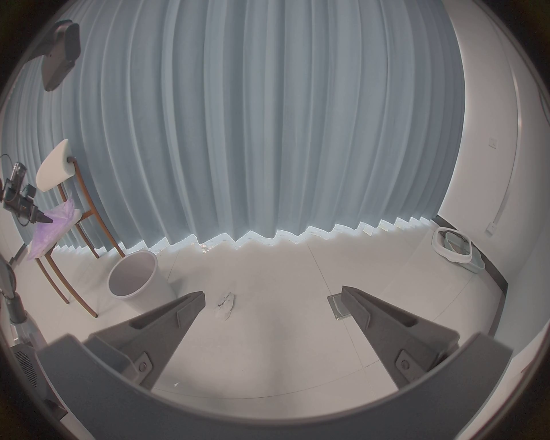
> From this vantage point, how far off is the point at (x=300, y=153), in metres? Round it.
~0.67 m
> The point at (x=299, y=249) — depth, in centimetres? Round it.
~86 cm
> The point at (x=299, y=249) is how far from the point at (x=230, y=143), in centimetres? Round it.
~66 cm
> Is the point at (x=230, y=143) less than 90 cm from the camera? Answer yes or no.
yes
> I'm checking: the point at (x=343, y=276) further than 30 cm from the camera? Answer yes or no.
yes
